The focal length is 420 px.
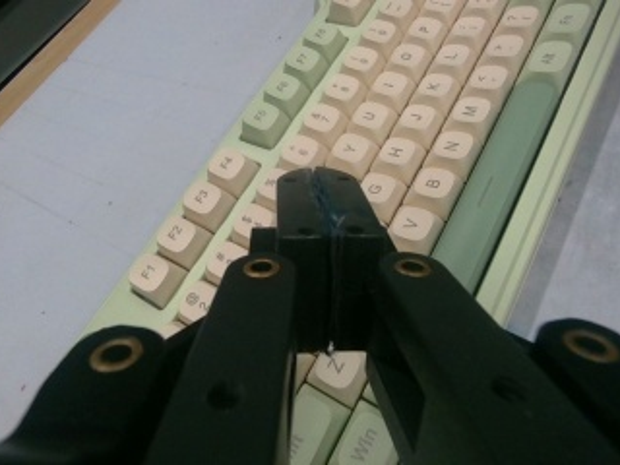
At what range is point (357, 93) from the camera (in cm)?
19.0

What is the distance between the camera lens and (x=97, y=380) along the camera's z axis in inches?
2.20

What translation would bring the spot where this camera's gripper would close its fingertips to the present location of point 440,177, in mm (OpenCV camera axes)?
(49, -16, 52)

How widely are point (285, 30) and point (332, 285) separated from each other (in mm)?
249

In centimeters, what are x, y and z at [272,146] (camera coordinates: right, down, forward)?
(-1.8, -4.0, 19.3)

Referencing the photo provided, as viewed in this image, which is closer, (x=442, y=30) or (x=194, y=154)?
(x=442, y=30)

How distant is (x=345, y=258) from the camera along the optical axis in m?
0.085

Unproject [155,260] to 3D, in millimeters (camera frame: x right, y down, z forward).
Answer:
(-62, 11, 167)

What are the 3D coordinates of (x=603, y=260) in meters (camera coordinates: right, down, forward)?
(0.108, 0.010, 0.159)

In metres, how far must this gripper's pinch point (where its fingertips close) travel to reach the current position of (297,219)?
0.017

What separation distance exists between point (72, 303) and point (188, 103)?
144mm

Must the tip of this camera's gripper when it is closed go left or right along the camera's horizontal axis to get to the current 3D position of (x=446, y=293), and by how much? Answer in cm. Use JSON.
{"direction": "right", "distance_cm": 2.3}

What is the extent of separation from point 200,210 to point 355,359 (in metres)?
0.087

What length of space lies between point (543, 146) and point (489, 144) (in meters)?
0.020

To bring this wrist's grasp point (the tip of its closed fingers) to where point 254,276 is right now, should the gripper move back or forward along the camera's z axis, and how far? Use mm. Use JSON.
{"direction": "back", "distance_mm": 31}

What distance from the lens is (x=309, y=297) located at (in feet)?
0.288

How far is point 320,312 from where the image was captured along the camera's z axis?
0.292ft

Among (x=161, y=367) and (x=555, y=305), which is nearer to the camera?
(x=161, y=367)

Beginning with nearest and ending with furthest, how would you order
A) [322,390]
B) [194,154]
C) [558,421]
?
[558,421]
[322,390]
[194,154]

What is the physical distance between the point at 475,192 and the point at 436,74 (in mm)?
63

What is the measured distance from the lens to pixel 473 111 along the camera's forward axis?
171mm

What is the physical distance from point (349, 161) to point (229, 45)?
17.6cm

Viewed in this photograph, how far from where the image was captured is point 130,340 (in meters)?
0.064

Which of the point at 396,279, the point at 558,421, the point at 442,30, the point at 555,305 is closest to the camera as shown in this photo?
the point at 558,421

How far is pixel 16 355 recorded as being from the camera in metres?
0.212

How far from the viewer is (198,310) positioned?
6.09 inches

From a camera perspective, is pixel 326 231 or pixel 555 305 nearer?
pixel 326 231
